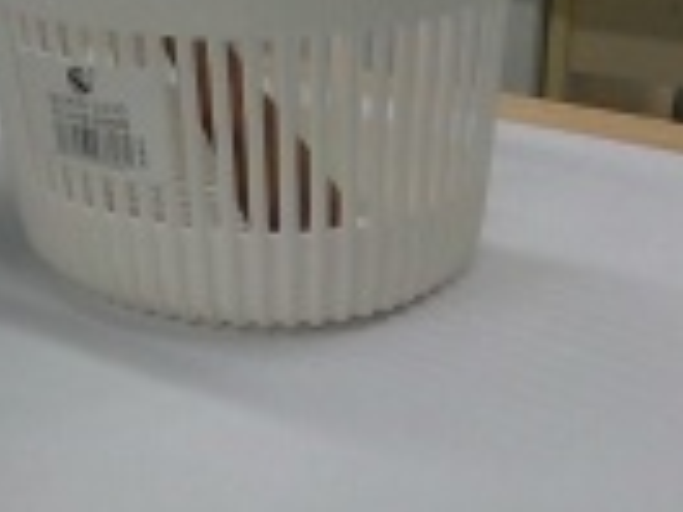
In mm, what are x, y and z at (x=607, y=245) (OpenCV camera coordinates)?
(84, -3, 361)

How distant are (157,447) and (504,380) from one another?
0.292ft

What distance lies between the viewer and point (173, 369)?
29.1cm

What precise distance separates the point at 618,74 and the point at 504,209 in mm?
1210

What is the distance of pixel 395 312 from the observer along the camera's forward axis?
1.045 feet

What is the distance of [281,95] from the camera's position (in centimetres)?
27.5

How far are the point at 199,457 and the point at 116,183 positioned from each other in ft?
0.263

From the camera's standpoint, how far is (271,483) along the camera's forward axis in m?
0.246

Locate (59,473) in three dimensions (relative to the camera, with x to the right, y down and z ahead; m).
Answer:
(-0.064, 0.049, 0.250)

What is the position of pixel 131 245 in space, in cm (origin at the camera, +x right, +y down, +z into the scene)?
(-5.6, -0.3, 30.1)

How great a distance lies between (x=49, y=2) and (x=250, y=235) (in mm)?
77

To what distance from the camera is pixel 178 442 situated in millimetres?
262

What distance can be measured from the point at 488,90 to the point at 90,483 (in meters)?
0.152

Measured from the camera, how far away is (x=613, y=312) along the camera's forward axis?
0.318 meters

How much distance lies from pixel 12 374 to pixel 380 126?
11.5cm

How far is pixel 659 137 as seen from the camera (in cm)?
49.0

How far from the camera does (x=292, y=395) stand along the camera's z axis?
27.9cm

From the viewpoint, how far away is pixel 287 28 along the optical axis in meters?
0.267
